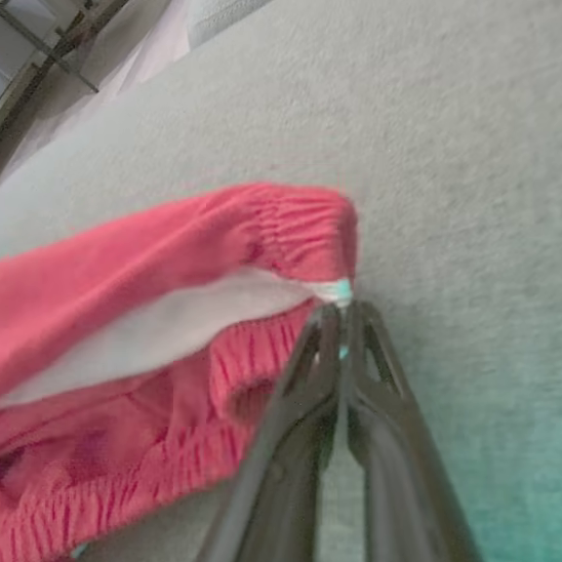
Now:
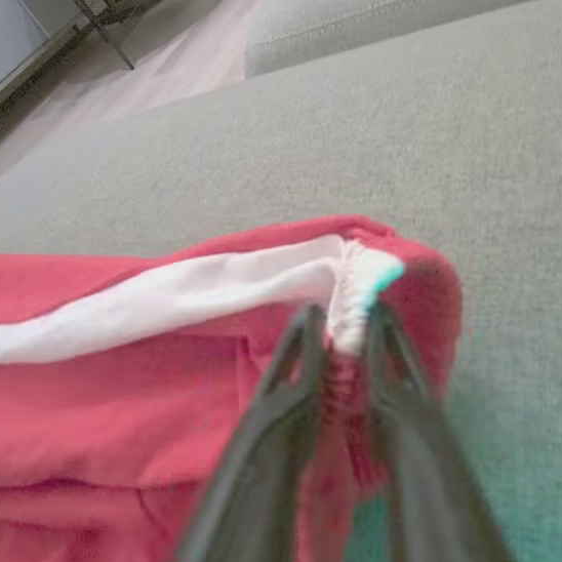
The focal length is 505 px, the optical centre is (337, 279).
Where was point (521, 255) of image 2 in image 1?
[414, 106]
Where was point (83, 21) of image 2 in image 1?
[40, 56]
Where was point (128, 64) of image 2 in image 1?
[92, 87]
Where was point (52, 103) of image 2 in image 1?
[29, 142]
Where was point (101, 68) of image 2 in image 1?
[67, 98]
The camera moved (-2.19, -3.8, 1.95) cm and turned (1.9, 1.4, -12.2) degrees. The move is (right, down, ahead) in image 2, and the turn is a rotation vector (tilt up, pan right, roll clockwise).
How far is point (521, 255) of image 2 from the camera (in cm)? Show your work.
In image 1: (414, 106)
Lens distortion: small
Corrected for the turn = (414, 106) rotated by (-1.9, -1.4, 12.2) degrees = (433, 144)
Disparity in y = 144 − 255 = -111 px
Pixels from centre = 144 − 279 = -135 px
Depth = (focal length × move down − pixels from centre × move ahead) / disparity = (505 × (-3.8) − (-135) × 1.95) / (-111) = (-1919 − (-263.25)) / (-111) = -1655.75 / (-111) = 14.9 cm
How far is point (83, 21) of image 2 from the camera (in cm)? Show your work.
In image 1: (40, 56)
Lens distortion: small
Corrected for the turn = (40, 56) rotated by (-1.9, -1.4, 12.2) degrees = (80, 14)
Disparity in y = 14 − 21 = -7 px, too small to triangulate
Depth ≈ 244.7 cm
